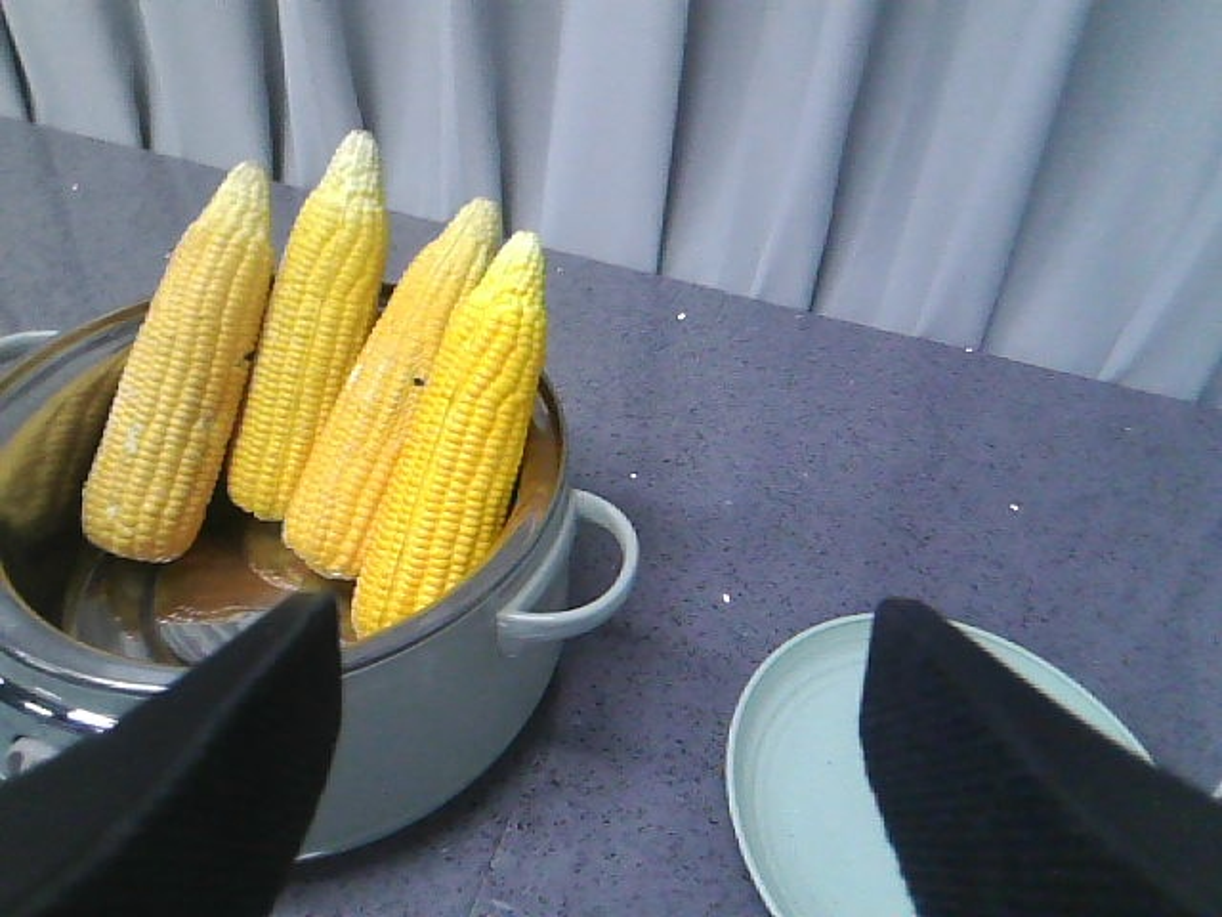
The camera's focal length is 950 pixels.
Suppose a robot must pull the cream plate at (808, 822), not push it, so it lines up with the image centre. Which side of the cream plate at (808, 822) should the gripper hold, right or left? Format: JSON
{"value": "left"}
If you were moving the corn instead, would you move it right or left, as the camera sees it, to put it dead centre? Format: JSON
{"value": "right"}
